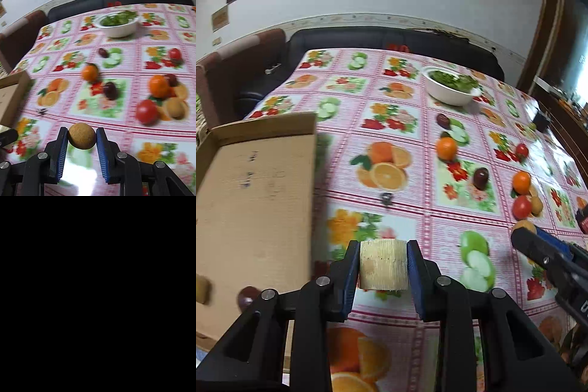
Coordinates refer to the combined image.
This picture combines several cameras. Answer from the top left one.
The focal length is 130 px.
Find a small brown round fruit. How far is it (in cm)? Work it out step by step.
Pixel: (82, 136)
Edges: (82, 122), (82, 149)
Apparent size = 149 - 122 = 27 px
True size ≈ 2.4 cm
Depth = focal length × true size / apparent size = 130 × 2.4 / 27 = 11.6 cm
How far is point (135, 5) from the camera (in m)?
0.41
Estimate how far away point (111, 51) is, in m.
0.32
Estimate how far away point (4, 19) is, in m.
1.87
